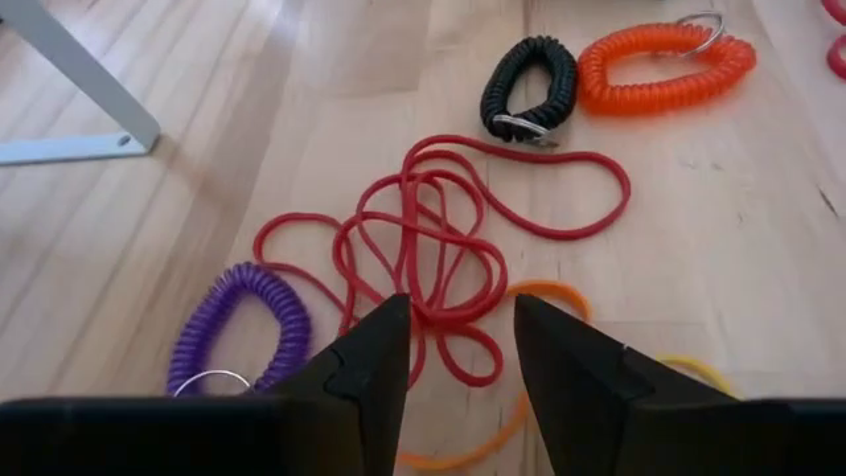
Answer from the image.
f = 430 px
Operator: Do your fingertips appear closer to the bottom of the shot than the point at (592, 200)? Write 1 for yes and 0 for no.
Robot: 1
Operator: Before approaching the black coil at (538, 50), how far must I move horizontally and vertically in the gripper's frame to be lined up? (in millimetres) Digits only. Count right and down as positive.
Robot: +36, -69
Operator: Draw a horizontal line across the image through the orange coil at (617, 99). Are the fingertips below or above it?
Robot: below
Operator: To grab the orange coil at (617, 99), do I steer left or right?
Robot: right
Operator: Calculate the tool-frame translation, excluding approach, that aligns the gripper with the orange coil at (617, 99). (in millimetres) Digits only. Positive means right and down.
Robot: +59, -51
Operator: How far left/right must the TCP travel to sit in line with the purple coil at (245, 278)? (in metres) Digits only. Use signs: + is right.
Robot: -0.073
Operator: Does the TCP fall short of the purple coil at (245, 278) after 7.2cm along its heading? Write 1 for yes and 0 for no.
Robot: 0
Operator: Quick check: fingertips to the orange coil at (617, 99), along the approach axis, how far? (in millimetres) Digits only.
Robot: 67
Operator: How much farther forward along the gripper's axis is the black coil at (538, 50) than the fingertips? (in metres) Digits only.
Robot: 0.096
